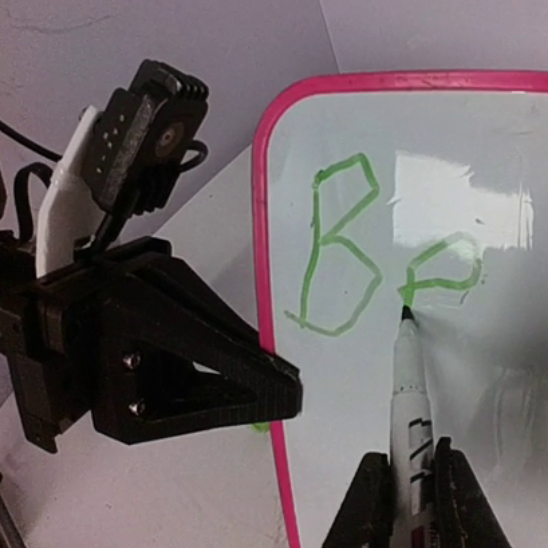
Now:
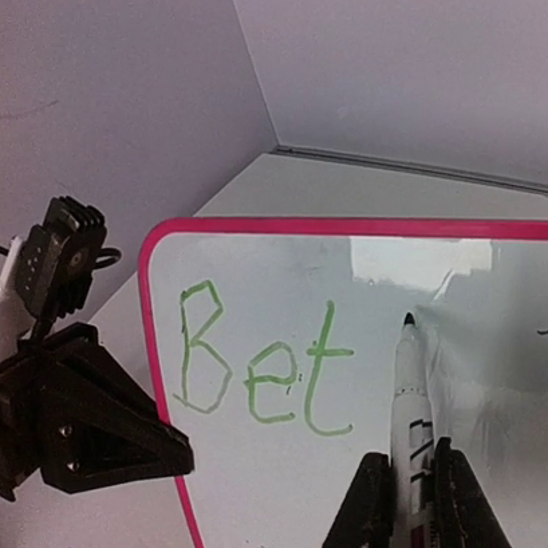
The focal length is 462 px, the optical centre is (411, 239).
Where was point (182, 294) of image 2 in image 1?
[318, 174]
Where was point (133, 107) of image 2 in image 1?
[190, 28]
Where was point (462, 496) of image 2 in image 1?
on the gripper
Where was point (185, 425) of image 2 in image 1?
[297, 353]
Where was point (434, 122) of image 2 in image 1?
[515, 56]
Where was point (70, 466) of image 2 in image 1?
[133, 408]
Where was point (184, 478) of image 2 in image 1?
[283, 425]
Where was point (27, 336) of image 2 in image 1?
[87, 245]
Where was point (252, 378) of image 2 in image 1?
[412, 283]
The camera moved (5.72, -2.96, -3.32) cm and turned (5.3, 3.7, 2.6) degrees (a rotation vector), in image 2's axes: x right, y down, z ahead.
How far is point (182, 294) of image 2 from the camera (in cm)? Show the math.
Match in image 1: (318, 174)
Lens distortion: too large to triangulate
Depth: about 18.0 cm
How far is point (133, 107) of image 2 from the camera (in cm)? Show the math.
Match in image 1: (190, 28)
Lens distortion: too large to triangulate
Depth: about 54.3 cm
